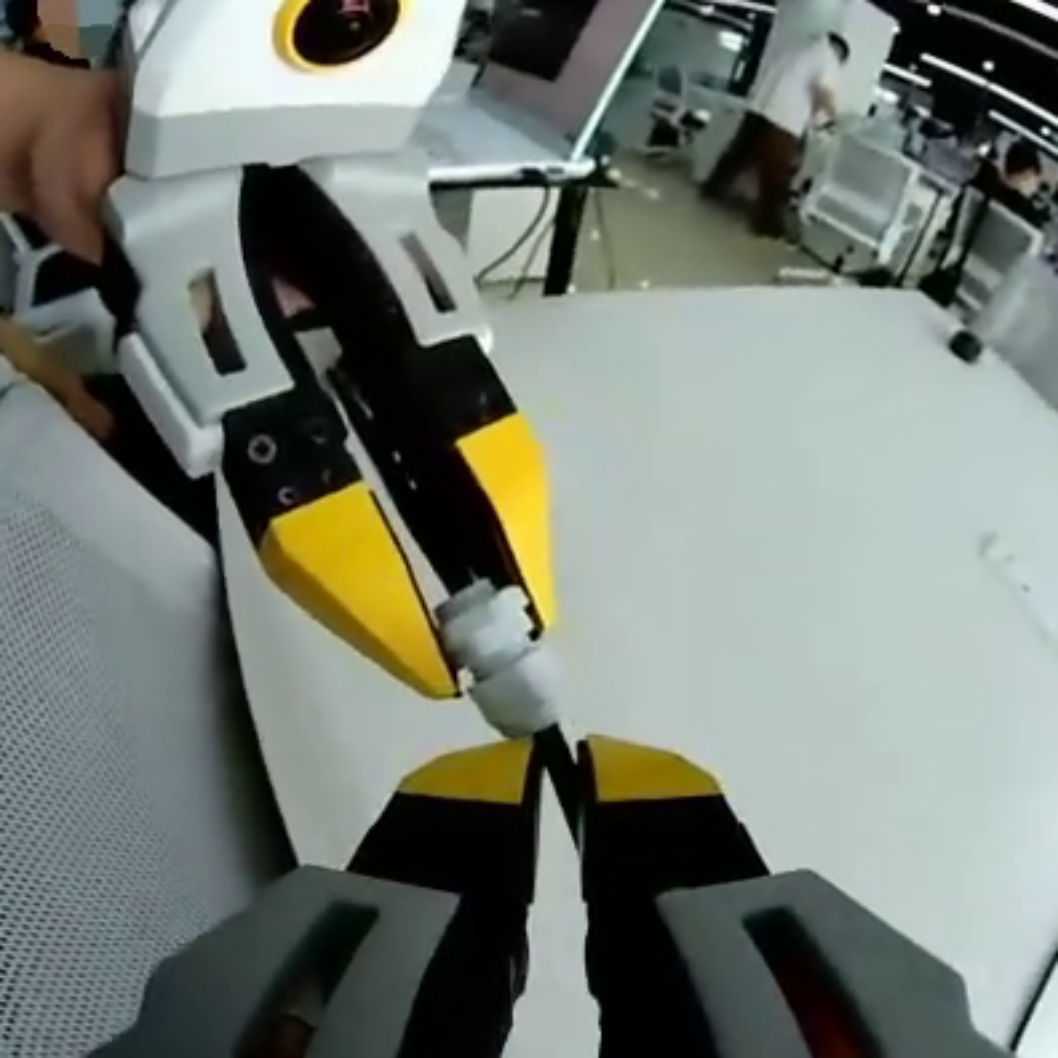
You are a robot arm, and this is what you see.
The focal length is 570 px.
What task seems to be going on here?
Putting together or taking apart a small fitting

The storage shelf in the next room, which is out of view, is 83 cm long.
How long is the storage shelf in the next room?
83 cm

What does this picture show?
Two grippers with yellow tips hold a small pale fitting and a thin black piece over a white table, with an office in the background.

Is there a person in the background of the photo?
Yes, there is someone in the background.

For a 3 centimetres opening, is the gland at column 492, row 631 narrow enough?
Yes.

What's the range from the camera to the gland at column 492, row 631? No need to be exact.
Roughly 11 centimetres from the viewpoint.

